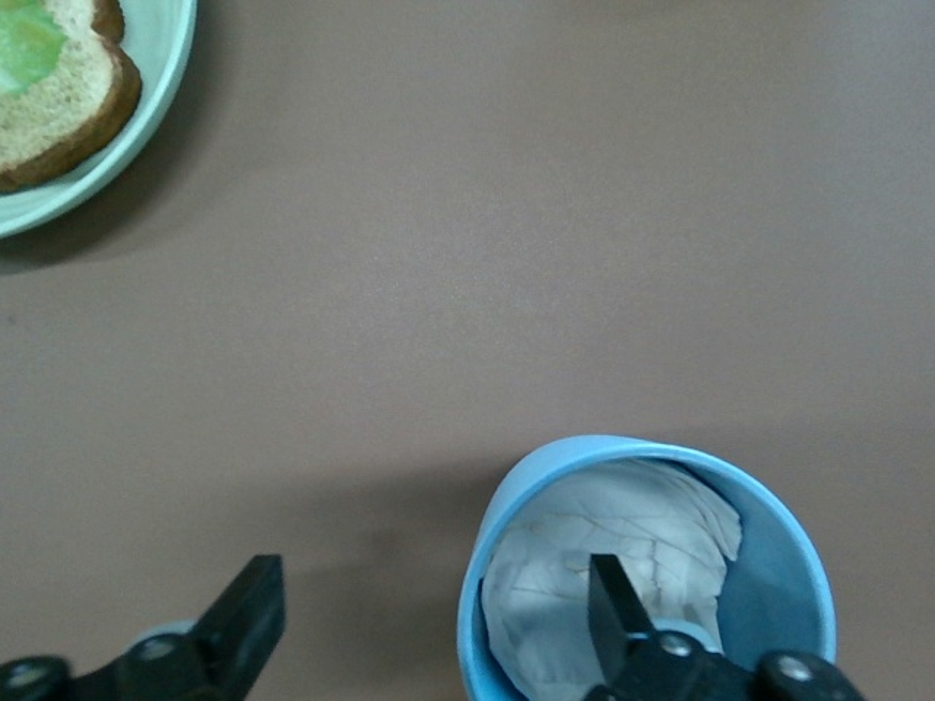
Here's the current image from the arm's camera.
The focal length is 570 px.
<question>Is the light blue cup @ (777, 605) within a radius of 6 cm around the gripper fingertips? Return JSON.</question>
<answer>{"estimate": false}</answer>
